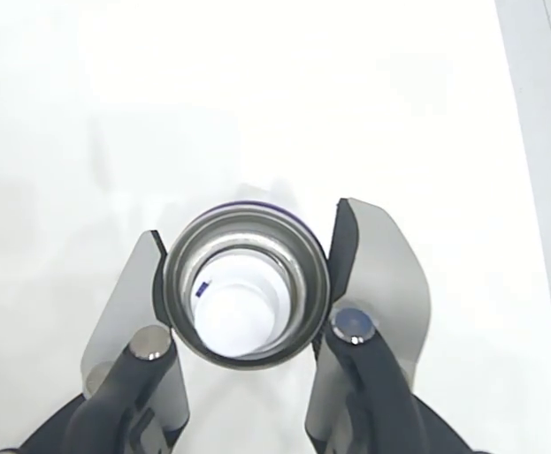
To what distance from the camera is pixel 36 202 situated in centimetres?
19.8

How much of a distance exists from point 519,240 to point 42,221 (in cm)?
22.9

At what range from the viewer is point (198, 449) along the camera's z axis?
8.40 inches

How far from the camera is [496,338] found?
0.21m

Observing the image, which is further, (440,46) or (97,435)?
(440,46)

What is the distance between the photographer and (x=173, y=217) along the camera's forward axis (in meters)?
0.20

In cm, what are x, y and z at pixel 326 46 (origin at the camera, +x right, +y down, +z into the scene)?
(2.3, -8.2, 19.5)

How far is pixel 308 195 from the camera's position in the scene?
202 mm

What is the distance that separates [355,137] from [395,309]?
0.414 ft

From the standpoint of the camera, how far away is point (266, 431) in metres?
0.21

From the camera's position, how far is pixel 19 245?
200mm

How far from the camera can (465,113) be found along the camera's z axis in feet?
0.66

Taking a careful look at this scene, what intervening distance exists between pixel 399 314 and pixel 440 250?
13.0 centimetres

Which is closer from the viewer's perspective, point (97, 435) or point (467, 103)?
point (97, 435)

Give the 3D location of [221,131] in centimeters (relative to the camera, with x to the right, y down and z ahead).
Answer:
(-2.7, -4.3, 19.8)

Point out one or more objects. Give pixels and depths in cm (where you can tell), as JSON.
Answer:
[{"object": "bare white worktop", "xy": [65, 13], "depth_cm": 18.9}, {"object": "metal can", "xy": [244, 301]}]
